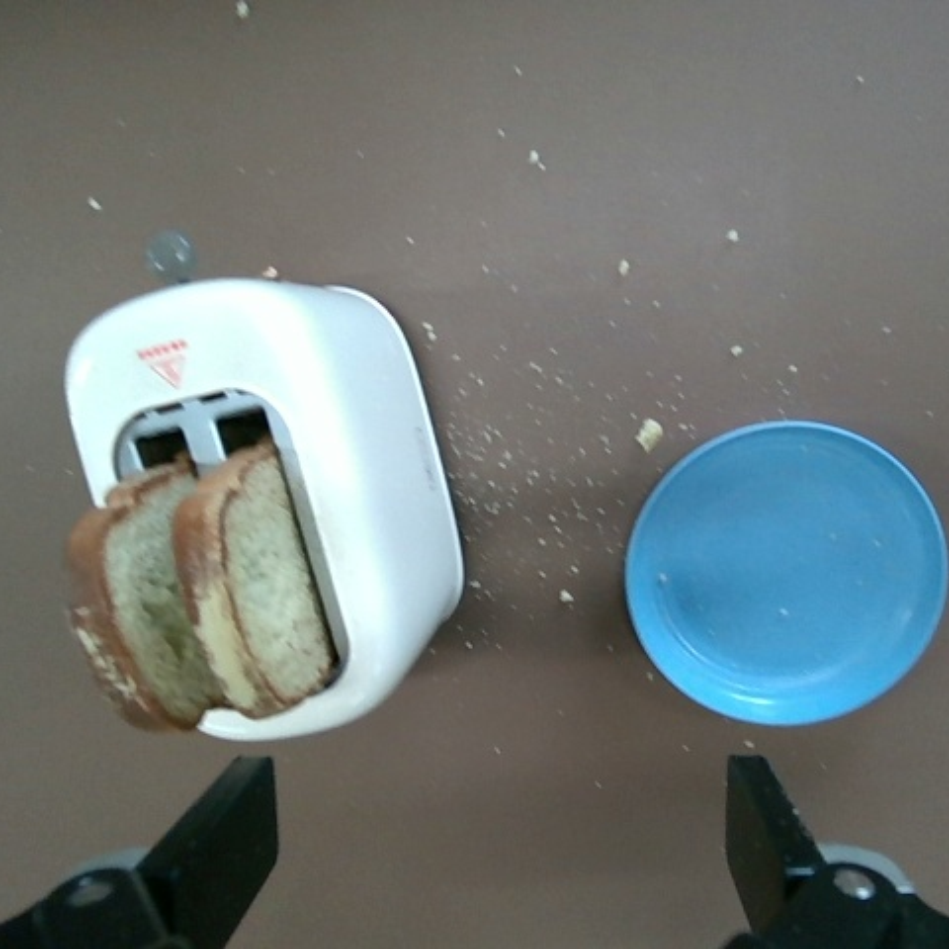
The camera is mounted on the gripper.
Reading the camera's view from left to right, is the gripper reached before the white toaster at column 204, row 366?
No

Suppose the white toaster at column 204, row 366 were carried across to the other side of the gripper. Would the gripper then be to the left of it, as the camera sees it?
Yes

